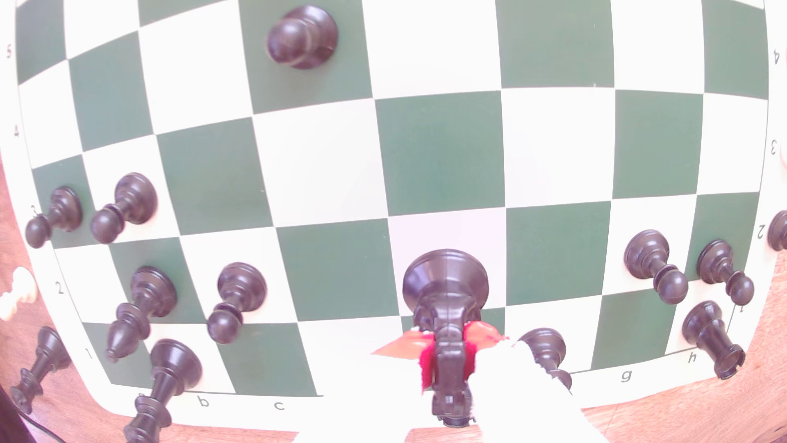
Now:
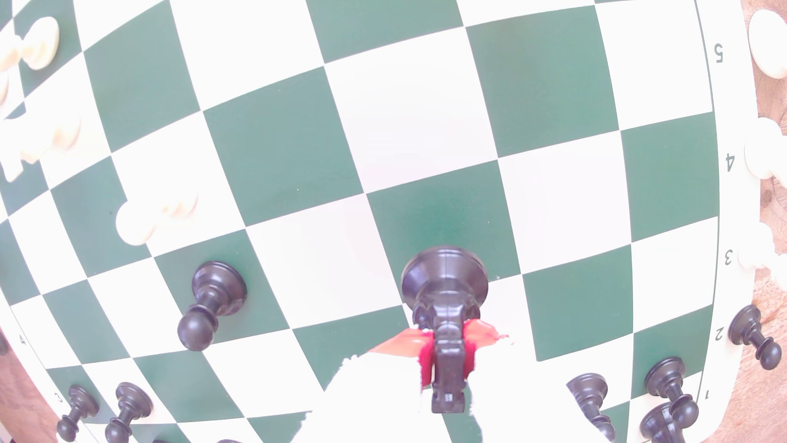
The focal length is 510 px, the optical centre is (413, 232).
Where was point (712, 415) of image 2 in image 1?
[741, 338]
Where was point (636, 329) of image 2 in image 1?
[697, 192]
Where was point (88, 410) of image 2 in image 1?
[68, 221]
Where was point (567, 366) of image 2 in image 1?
[635, 215]
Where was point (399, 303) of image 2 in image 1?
[495, 93]
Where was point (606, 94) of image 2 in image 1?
out of view
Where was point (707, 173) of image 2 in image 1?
[757, 60]
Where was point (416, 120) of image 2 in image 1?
out of view
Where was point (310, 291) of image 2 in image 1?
[407, 61]
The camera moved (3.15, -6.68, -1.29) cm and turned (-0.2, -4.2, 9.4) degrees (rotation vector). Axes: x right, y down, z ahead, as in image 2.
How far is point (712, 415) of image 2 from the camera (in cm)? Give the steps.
Match in image 1: (741, 338)
Lens distortion: too large to triangulate
Estimated depth ~ 19.0 cm
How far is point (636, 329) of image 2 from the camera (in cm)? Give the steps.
Match in image 1: (697, 192)
Lens distortion: too large to triangulate
Estimated depth ~ 16.1 cm
